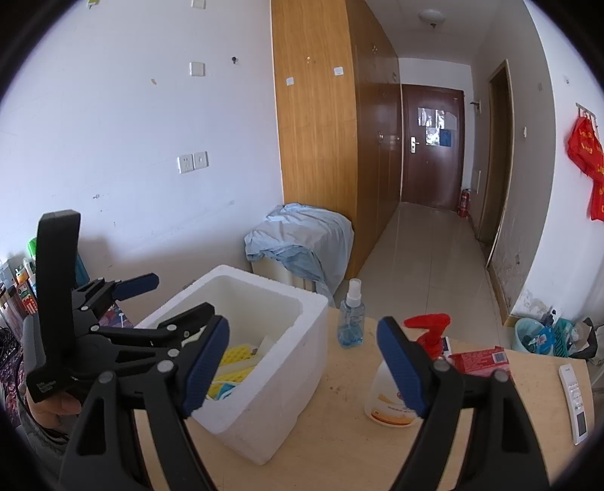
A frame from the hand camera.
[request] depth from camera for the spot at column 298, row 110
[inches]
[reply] 52.7
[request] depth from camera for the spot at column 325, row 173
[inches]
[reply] 58.5
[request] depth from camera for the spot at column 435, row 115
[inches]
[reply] 103.1
